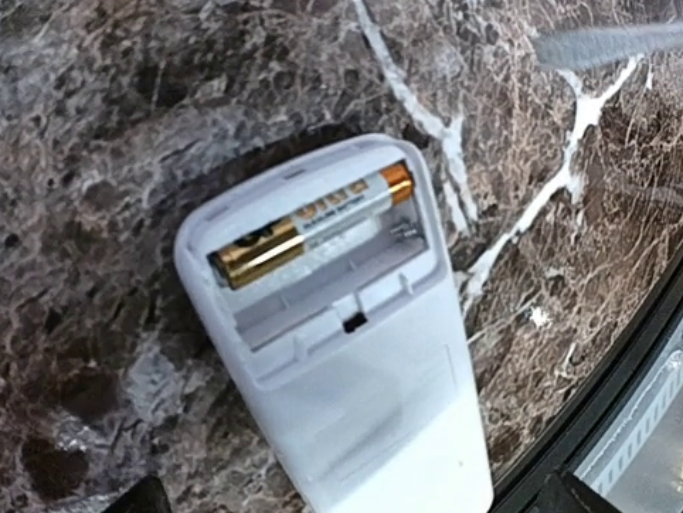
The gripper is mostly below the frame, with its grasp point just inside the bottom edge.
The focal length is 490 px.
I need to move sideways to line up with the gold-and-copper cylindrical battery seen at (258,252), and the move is 18 mm left.
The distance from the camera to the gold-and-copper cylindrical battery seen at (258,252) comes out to 87 mm.
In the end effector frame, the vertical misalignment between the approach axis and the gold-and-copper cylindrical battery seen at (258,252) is 51 mm up.
